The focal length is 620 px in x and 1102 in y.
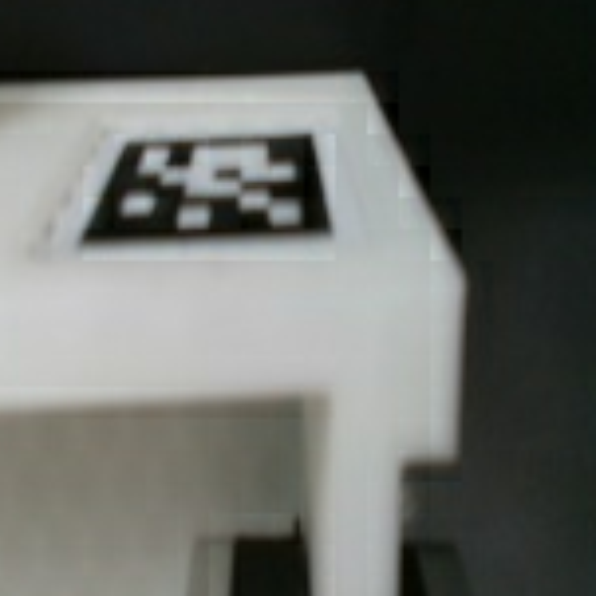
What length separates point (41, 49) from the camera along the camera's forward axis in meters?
0.08

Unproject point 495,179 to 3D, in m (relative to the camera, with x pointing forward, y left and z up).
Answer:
(0.090, -0.028, 0.010)

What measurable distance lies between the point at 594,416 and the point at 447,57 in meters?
0.04

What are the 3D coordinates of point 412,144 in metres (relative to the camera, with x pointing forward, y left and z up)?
(0.088, -0.016, 0.012)

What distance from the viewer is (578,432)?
0.328ft

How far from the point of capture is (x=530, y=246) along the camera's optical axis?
3.65 inches

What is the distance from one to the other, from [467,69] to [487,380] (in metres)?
0.03

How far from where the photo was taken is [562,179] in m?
0.09

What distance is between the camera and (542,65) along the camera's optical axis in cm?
8.7

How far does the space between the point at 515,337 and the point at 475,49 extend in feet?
0.09

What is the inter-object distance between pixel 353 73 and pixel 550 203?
0.03 meters

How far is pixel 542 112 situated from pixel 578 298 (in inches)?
0.70

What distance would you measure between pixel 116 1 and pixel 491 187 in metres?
0.05

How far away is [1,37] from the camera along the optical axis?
83mm

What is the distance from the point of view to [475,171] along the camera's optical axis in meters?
0.09

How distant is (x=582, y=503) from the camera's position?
4.05 inches

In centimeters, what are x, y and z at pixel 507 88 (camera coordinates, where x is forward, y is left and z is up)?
(8.7, -2.9, 1.6)

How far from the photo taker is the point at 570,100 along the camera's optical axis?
0.09 metres
